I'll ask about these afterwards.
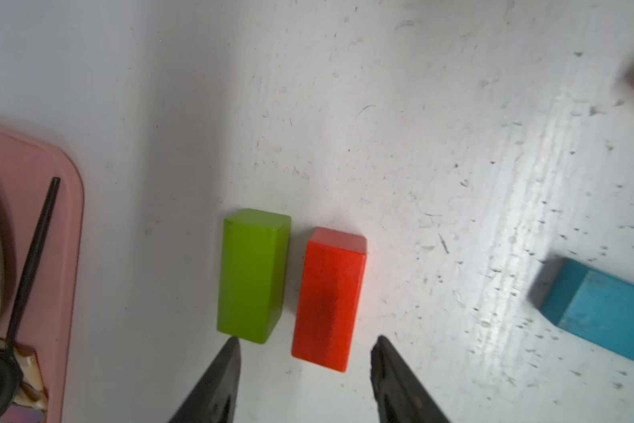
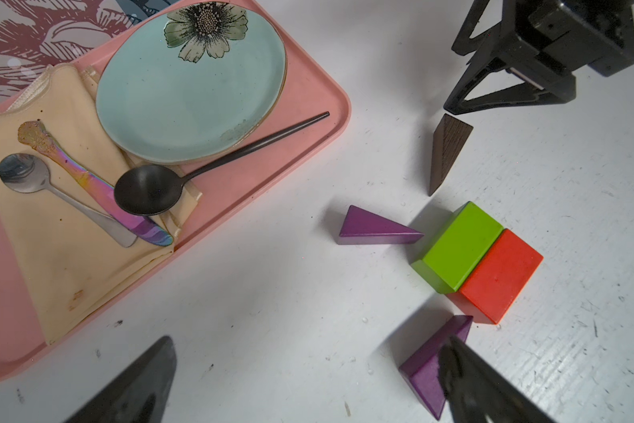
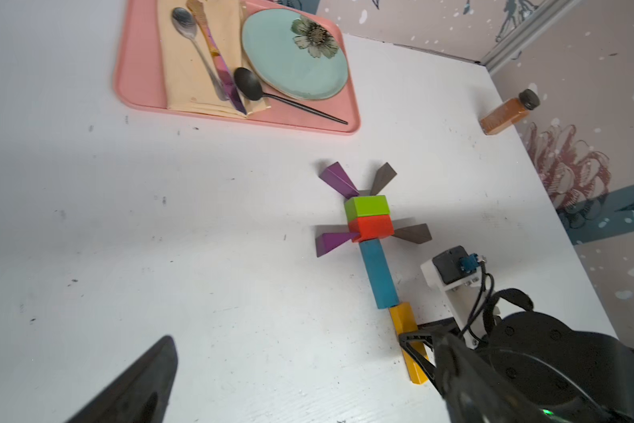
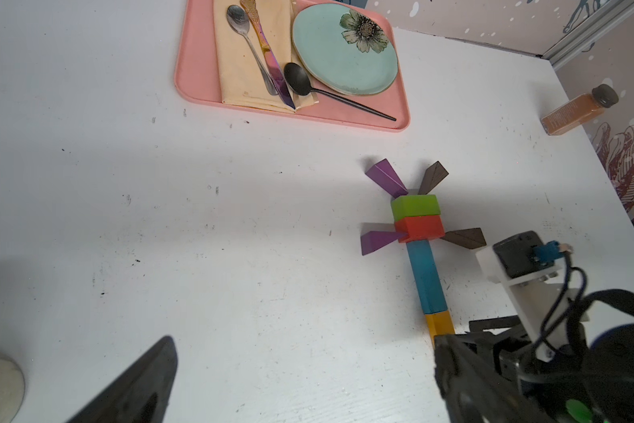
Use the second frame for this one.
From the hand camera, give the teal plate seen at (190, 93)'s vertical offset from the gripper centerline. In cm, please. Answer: You need 4.8 cm up.
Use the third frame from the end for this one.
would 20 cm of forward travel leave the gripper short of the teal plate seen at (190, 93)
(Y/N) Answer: Y
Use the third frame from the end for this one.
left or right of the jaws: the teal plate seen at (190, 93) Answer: The answer is left.
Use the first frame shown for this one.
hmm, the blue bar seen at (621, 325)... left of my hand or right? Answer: Right for the blue bar seen at (621, 325).
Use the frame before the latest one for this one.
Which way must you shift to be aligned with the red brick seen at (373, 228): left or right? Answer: right
